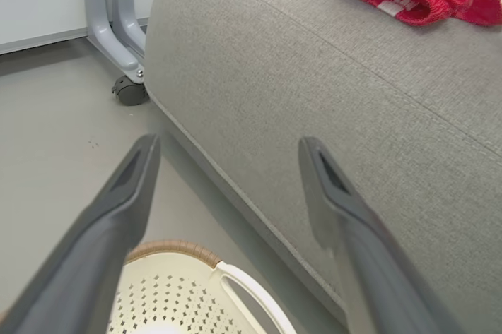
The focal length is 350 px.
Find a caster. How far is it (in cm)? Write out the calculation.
Location: (129, 92)
Edges: (114, 85), (146, 100)
Span in the image = sqrt((146 - 114)^2 + (100 - 85)^2) = 35 px
Physical span: about 6.9 cm
Distance from the camera = focal length * physical span / span in the image = 350 * 6.9 / 35 = 69.0 cm
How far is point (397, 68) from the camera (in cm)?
28.9
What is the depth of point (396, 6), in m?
0.324
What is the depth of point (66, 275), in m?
0.062
